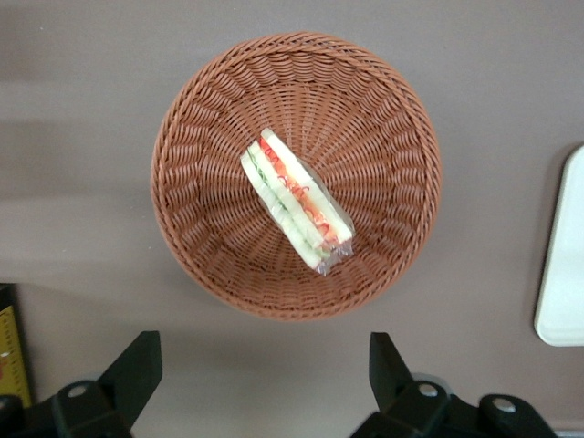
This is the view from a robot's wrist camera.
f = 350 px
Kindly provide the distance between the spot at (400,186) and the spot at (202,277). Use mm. 239
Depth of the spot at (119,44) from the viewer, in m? 0.369
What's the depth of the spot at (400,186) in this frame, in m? 0.392
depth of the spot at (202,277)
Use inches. 15.0
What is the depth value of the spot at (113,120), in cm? 38.9
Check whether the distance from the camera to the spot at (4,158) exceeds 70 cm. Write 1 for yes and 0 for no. 0
